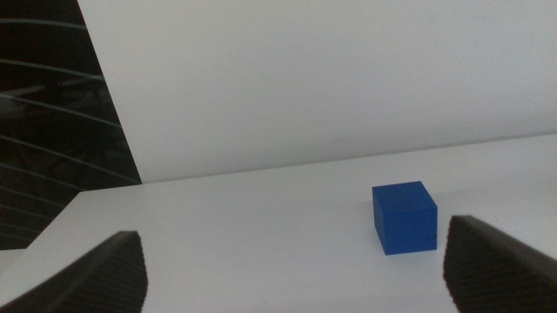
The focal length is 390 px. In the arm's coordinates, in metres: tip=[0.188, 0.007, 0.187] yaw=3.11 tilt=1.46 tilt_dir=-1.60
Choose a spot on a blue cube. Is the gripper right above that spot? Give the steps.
Blue cube: at (405, 208)
Spot straight below the gripper: below the picture
Error right in the picture ≈ 0.102 m
Error up in the picture ≈ 0.214 m
Picture right, in the arm's axes = (cos(yaw), sin(yaw)) = (cos(3.11), sin(3.11)) = (-1.000, 0.032)
Picture up, in the arm's axes = (-sin(yaw), cos(yaw)) = (-0.032, -1.000)
Move = error right * picture right + error up * picture up = 0.102 * (-1.000, 0.032) + 0.214 * (-0.032, -1.000) = (-0.109, -0.211) m
Goal = tip + move = (0.188, 0.007) + (-0.109, -0.211) = (0.079, -0.204) m
Distance to move = sqrt((-0.109)^2 + (-0.211)^2) = 0.237 m
Lined up (within 0.02 m)? 0.237 >= 0.02, so no
